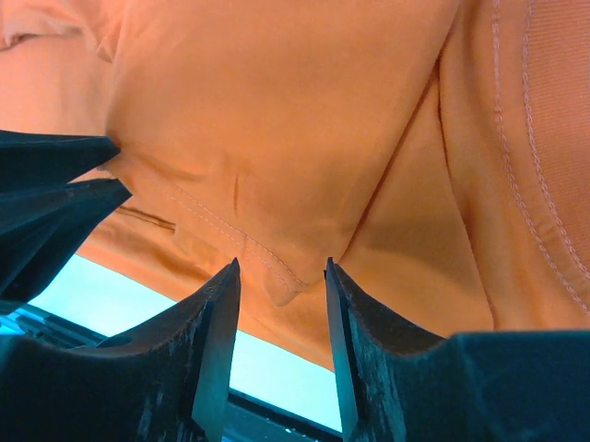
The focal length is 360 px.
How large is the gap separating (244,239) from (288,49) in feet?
0.306

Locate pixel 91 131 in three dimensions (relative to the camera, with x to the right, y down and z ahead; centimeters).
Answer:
(-14.0, -6.2, 24.3)

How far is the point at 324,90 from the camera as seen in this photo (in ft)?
0.473

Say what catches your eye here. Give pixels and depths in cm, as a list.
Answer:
- orange cloth [295,138]: 15.7 cm

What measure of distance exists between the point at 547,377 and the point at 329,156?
5.03 inches

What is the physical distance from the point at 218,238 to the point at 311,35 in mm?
110

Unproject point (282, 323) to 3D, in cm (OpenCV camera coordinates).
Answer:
(-0.9, 5.9, 21.1)

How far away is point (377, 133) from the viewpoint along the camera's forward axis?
0.138 meters

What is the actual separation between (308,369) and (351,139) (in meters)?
0.161

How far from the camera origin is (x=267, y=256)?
0.611 feet

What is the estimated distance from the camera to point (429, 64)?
4.84 inches

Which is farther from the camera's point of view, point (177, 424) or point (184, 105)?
point (184, 105)

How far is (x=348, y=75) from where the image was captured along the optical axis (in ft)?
0.453

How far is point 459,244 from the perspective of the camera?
0.142 meters

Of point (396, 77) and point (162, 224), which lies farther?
point (162, 224)

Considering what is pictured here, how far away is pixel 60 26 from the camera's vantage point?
212 millimetres

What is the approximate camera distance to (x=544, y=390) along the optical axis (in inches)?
1.20

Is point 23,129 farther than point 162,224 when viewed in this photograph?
Yes
